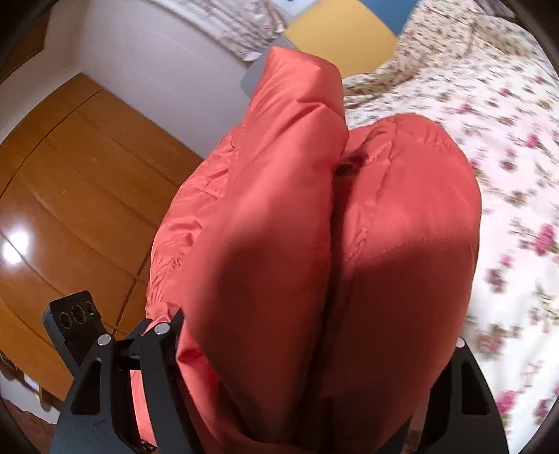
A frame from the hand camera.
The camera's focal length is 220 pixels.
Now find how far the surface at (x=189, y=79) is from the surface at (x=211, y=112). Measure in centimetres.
33 cm

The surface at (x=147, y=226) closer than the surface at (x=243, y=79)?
No

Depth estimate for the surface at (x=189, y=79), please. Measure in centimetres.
118 cm

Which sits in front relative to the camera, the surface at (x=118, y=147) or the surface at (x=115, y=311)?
The surface at (x=115, y=311)

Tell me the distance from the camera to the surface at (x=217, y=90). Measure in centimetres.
124 cm

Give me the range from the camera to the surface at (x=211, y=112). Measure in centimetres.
142 cm

